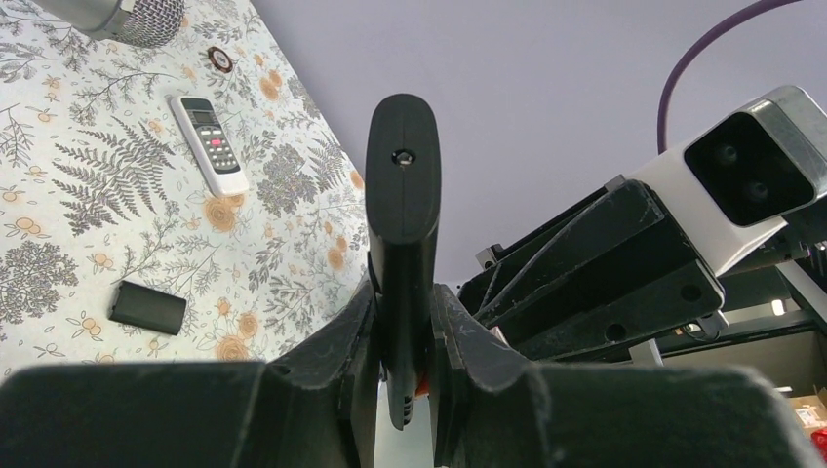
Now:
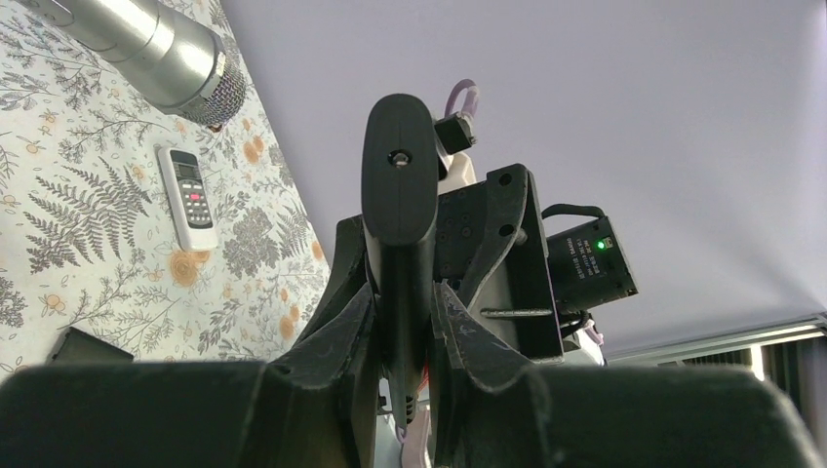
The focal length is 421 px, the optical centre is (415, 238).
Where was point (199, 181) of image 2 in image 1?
[217, 126]
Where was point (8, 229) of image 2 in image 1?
[42, 198]
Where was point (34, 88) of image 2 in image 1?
[30, 55]
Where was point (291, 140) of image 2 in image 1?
[310, 70]
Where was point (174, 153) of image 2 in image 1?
[185, 101]
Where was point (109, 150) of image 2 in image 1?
[120, 108]
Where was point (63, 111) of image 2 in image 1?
[65, 75]
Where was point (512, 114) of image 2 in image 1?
out of view
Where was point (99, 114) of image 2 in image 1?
[102, 72]
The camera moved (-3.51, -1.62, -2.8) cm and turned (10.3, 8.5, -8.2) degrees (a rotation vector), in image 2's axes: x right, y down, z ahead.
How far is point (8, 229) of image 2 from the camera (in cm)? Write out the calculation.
Match in image 1: (42, 198)
Lens distortion: small
Without the rotation = (42, 198) rotated by (-10.3, -8.5, 8.2) degrees = (-75, 208)
Shift in x = -75 − 8 = -83 px
Pixels from centre = -75 − 415 = -490 px
Depth = (focal length × move right − pixels from centre × move ahead) ÷ shift = (421 × (-3.51) − (-490) × (-2.8)) ÷ (-83) = (-1477.71 − 1372) ÷ (-83) = -2849.71 ÷ (-83) = 34.3 cm
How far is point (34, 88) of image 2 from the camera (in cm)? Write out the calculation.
Match in image 1: (30, 55)
Lens distortion: small
Without the rotation = (30, 55) rotated by (-10.3, -8.5, 8.2) degrees = (-36, 58)
Shift in x = -36 − 34 = -70 px
Pixels from centre = -36 − 415 = -451 px
Depth = (focal length × move right − pixels from centre × move ahead) ÷ shift = (421 × (-3.51) − (-451) × (-2.8)) ÷ (-70) = (-1477.71 − 1262.8) ÷ (-70) = -2740.51 ÷ (-70) = 39.2 cm
